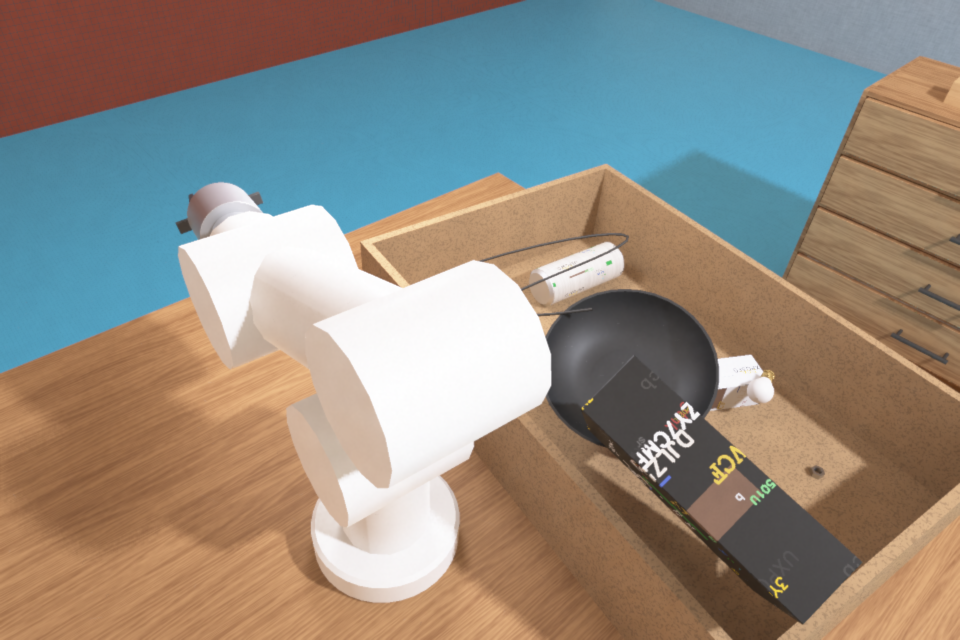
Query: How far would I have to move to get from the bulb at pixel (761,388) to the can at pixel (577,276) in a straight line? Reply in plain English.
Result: Measured in 3D, the distance from the bulb at pixel (761,388) to the can at pixel (577,276) is 277 mm.
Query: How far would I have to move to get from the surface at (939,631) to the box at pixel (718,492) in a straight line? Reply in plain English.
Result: Measured in 3D, the distance from the surface at (939,631) to the box at pixel (718,492) is 340 mm.
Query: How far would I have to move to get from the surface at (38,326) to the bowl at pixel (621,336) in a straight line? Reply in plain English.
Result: Measured in 3D, the distance from the surface at (38,326) to the bowl at pixel (621,336) is 1596 mm.
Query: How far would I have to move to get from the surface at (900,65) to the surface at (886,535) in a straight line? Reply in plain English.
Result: Measured in 3D, the distance from the surface at (900,65) to the surface at (886,535) is 3345 mm.
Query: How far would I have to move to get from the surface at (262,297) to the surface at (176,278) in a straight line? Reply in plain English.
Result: Measured in 3D, the distance from the surface at (262,297) to the surface at (176,278) is 1544 mm.
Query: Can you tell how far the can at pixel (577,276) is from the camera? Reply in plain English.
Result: Measured from the camera, the can at pixel (577,276) is 919 mm away.
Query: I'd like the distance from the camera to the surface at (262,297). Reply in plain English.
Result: The z-distance from the camera to the surface at (262,297) is 506 mm.
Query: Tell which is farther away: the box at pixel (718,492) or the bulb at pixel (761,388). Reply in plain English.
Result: For the box at pixel (718,492) versus the bulb at pixel (761,388), the deeper object is the bulb.
